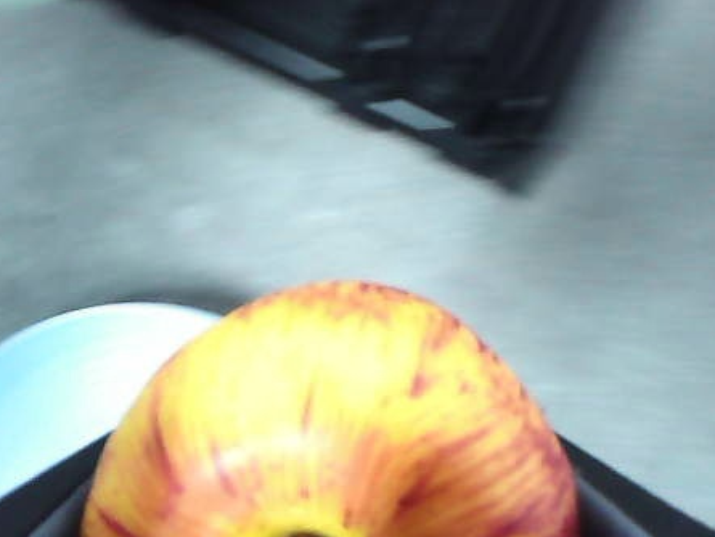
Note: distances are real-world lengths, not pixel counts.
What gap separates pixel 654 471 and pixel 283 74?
22.4 centimetres

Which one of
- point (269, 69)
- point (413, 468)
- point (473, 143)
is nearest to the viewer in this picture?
point (413, 468)

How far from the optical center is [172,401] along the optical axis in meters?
0.09

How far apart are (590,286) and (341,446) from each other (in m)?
0.24

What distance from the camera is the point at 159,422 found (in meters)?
0.09

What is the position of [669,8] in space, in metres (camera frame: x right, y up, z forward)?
(0.128, 0.106, 0.308)

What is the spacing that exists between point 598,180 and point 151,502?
26.2 cm

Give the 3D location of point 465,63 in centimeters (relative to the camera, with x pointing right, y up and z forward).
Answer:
(4.2, 8.0, 29.1)

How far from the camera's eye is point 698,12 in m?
0.31

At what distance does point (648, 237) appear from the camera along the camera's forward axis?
302 mm

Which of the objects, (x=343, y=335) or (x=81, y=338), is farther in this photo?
(x=81, y=338)

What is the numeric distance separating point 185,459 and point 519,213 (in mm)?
245

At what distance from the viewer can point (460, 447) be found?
3.30 inches

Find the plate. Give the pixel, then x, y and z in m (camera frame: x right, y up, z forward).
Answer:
(36,393), at (-0.142, -0.055, 0.315)

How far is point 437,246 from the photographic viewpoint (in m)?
0.31

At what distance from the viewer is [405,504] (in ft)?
0.27

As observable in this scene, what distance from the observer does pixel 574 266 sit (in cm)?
30.3

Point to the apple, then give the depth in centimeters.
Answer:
(331, 489), 8.1 centimeters

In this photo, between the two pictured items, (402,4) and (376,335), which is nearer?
(376,335)
